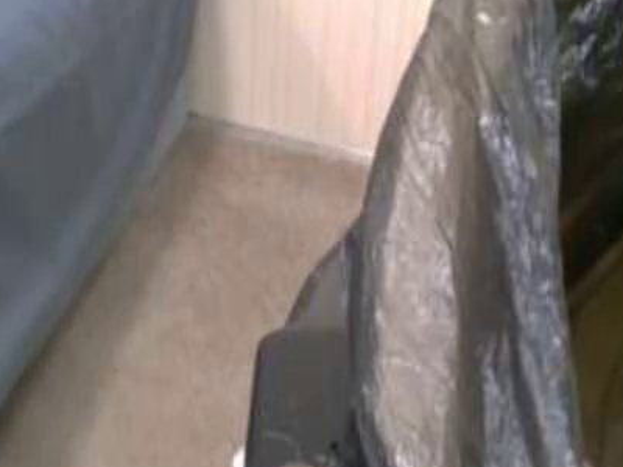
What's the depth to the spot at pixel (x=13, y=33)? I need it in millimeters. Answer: around 552 millimeters
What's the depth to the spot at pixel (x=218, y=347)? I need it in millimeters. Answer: around 796 millimeters
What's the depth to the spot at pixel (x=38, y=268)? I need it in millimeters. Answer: around 593 millimeters
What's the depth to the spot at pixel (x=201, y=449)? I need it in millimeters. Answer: around 699 millimeters
